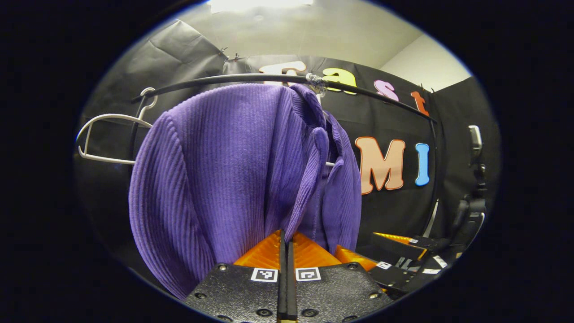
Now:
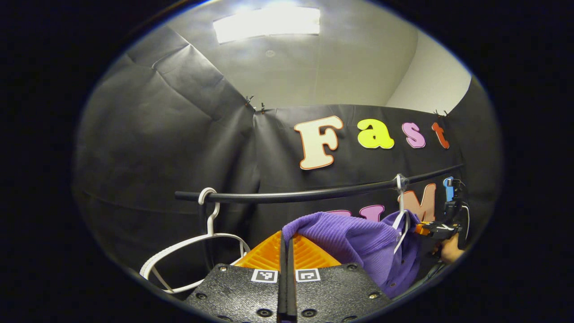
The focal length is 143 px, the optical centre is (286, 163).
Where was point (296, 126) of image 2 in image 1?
[261, 68]
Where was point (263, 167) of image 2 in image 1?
hidden
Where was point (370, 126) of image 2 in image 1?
[336, 74]
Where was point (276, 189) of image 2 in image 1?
hidden
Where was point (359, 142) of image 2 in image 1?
hidden
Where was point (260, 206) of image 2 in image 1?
hidden
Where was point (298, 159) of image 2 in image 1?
hidden
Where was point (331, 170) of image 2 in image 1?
hidden
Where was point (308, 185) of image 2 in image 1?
hidden
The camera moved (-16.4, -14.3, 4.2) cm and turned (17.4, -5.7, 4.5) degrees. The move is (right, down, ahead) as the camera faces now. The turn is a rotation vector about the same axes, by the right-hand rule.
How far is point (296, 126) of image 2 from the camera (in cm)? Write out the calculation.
Same point in image 1: (261, 68)
Lens distortion: too large to triangulate
Depth by eye ≈ 76.2 cm
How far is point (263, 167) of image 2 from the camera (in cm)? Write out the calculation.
Same point in image 1: hidden, so can't triangulate
Depth by eye ≈ 67.6 cm
